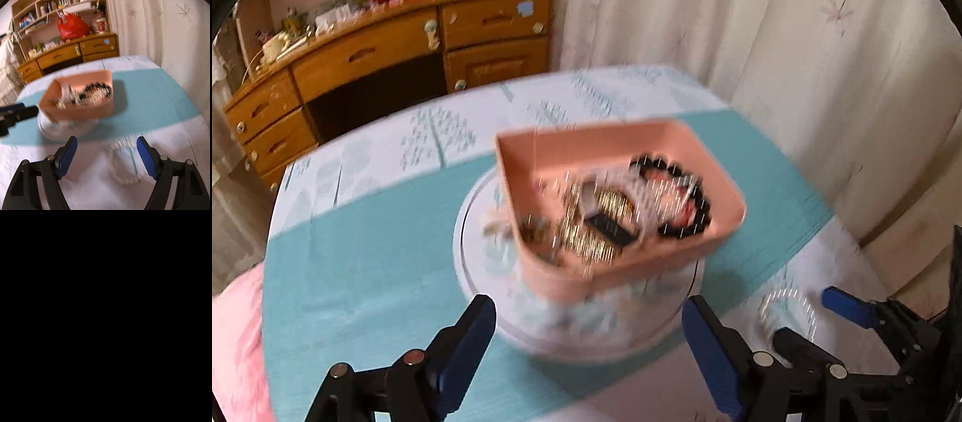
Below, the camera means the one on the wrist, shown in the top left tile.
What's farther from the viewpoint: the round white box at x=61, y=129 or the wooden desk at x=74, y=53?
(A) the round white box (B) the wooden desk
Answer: B
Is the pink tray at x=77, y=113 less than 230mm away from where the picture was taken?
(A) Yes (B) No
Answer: A
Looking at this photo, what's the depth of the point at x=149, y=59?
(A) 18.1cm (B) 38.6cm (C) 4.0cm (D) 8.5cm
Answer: B
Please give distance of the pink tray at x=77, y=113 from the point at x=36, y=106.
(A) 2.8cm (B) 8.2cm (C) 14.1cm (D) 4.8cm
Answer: B
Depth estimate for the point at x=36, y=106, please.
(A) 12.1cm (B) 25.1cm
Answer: A
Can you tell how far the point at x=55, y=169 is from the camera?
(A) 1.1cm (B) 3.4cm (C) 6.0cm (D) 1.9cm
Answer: C
